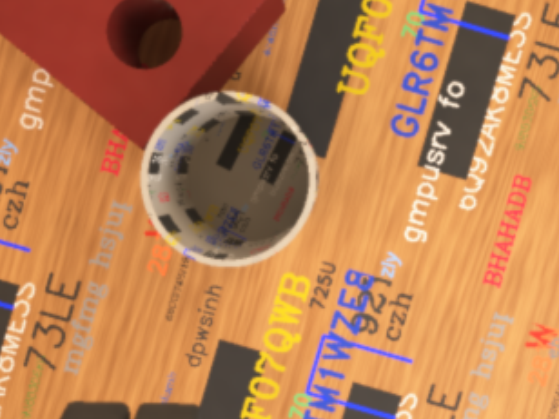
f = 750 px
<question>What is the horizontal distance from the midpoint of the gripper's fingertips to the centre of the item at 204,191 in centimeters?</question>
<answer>3.8 centimetres</answer>
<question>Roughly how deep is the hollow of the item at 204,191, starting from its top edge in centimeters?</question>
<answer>6.9 centimetres</answer>
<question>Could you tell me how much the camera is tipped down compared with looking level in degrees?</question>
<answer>85°</answer>
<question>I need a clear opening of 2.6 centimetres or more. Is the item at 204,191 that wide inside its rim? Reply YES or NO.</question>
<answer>YES</answer>
